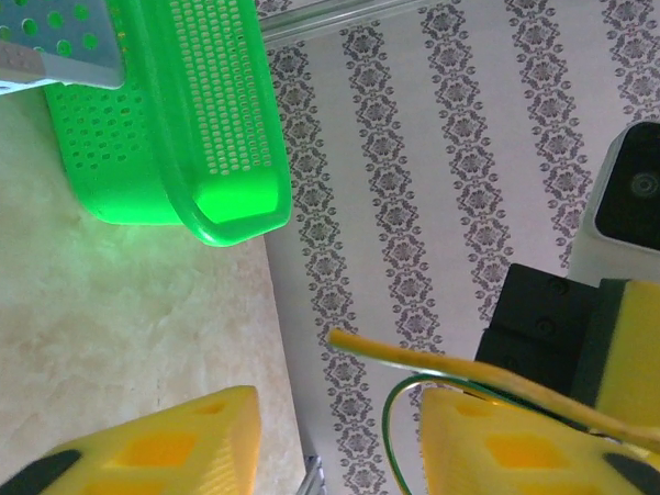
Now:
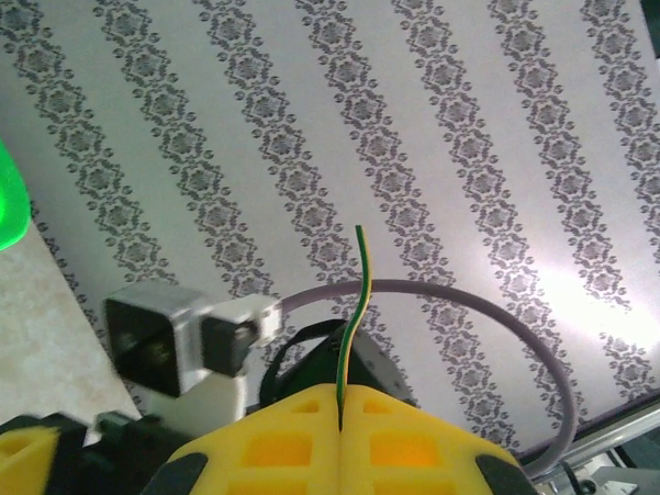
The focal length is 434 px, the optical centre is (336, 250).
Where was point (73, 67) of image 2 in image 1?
[318, 104]
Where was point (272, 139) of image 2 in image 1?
[471, 191]
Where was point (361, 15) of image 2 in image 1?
[584, 95]
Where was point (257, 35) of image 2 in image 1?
[479, 100]
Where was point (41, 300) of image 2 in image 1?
[256, 283]
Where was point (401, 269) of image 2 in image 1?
hidden
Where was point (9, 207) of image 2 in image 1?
[280, 199]
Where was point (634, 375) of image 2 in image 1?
out of view
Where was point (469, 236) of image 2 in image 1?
hidden
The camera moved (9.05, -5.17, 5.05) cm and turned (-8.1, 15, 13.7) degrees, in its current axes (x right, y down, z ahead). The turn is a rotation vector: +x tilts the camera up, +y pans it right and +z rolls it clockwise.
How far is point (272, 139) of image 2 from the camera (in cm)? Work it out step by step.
Match in image 1: (471, 191)
Lens distortion: small
With the camera's turn undone = (471, 191) rotated by (8.1, -15, -13.7) degrees = (332, 114)
Parallax in x = 332 - 272 = 60 px
Pixels from centre = 332 - 336 = -4 px
Depth = (focal length × move right - pixels from centre × move ahead) / parallax = (434 × 9.05 - (-4) × 5.05) / 60 = (3927.7 - (-20.2)) / 60 = 3947.9 / 60 = 65.8 cm
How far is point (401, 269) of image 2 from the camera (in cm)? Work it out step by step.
Match in image 1: hidden, so can't triangulate
Depth ≈ 69.5 cm
